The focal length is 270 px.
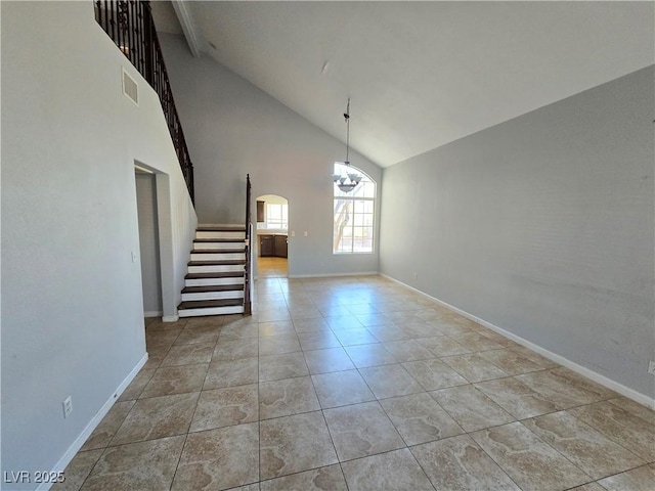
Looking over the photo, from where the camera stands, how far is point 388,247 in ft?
22.6

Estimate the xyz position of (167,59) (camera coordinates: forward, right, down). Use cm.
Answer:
(604, -360, -418)

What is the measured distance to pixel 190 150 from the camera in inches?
245

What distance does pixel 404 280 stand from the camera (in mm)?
6137

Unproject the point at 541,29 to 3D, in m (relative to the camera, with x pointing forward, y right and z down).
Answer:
(2.25, 1.79, -1.81)

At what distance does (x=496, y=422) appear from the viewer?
2.09 metres

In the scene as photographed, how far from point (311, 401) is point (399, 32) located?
3.81 metres

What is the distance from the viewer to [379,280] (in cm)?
674

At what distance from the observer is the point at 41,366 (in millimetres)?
1492

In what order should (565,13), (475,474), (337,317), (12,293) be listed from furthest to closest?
(337,317) > (565,13) > (475,474) > (12,293)

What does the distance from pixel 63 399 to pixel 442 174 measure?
529 centimetres

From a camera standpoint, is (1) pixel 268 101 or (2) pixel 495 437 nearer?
(2) pixel 495 437

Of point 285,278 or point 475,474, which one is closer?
point 475,474

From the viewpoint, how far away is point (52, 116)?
1.59m

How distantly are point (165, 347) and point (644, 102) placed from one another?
17.3ft

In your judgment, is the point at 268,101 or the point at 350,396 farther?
the point at 268,101

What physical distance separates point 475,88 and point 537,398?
10.9 ft

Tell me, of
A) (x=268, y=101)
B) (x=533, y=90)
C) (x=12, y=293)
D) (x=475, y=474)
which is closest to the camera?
(x=12, y=293)

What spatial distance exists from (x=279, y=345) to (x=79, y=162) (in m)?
2.58

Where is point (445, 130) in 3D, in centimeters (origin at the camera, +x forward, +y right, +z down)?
(426, 188, -183)

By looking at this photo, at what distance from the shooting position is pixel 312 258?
704cm

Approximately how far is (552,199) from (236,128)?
6203 millimetres

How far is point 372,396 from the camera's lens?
7.83ft
